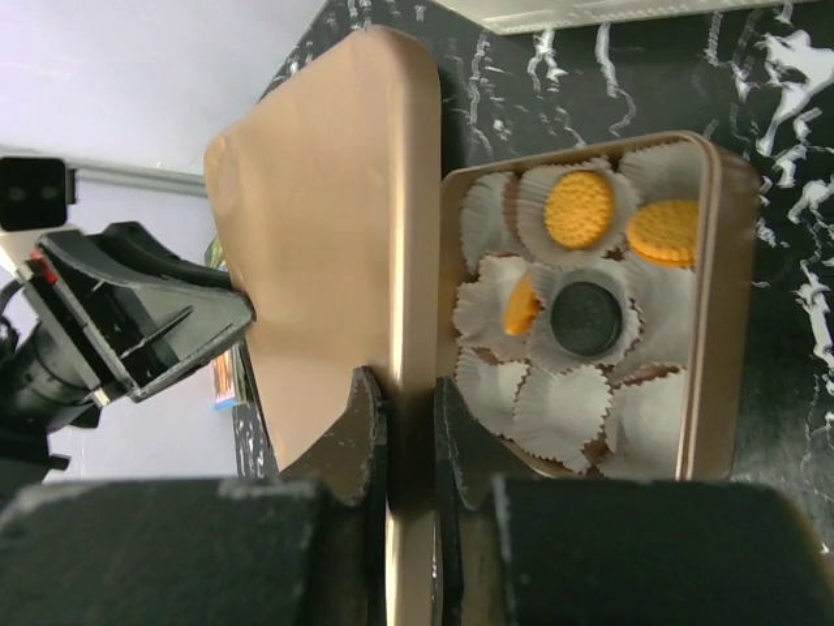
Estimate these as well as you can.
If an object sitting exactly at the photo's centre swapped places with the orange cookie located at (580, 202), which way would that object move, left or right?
right
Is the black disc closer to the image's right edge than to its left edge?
yes
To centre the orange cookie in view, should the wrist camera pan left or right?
right
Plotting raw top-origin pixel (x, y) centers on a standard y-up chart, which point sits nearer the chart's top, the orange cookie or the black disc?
the black disc
